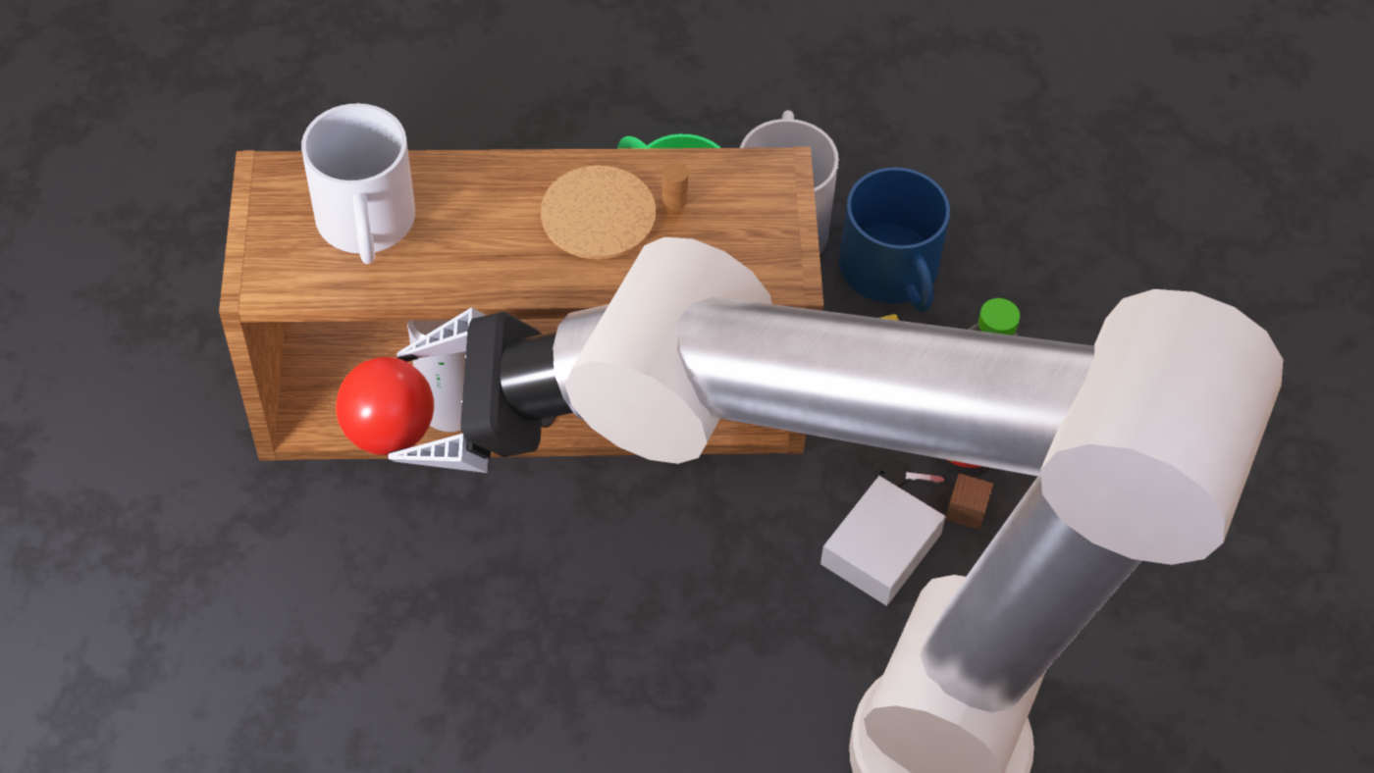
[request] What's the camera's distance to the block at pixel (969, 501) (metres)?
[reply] 1.73 meters.
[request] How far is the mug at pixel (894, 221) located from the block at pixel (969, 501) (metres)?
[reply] 0.31 meters.
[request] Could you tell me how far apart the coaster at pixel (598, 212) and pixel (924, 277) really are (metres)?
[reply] 0.32 meters.
